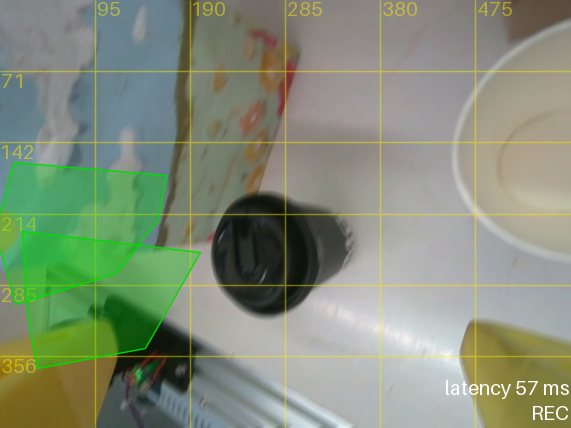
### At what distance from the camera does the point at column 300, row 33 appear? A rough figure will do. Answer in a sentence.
The depth is 355 mm.

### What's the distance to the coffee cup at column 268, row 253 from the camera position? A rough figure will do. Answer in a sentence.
Its depth is about 233 mm.

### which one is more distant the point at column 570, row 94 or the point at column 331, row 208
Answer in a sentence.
It would be the point at column 331, row 208.

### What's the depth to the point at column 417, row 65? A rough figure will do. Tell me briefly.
293 mm or so.

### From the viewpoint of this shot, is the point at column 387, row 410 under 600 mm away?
Yes.

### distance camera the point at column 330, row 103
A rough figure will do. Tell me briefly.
About 339 mm.

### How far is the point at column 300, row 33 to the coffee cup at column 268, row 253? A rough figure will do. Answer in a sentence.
They're about 245 mm apart.

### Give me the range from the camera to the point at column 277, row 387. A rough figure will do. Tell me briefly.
About 383 mm.

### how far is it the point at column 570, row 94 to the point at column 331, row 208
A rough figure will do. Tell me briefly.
approx 200 mm

